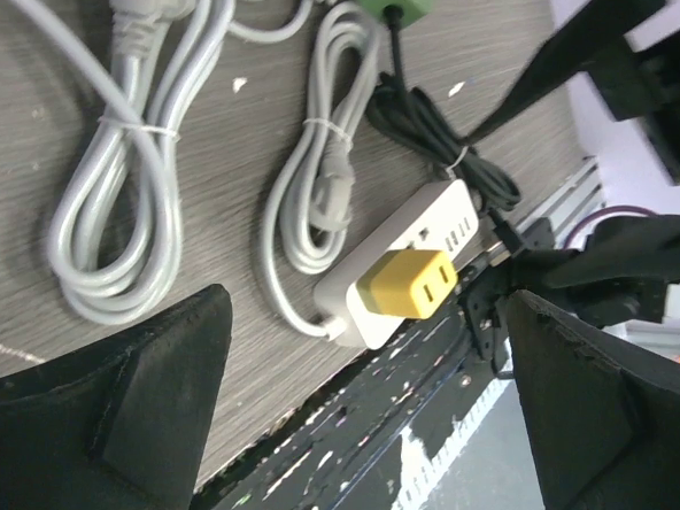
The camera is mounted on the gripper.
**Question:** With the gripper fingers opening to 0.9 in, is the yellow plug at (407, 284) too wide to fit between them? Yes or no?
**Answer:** yes

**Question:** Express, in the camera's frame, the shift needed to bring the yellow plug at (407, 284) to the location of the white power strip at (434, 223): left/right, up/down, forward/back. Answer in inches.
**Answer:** 1.0 in to the right, 1.4 in up, 3.6 in forward

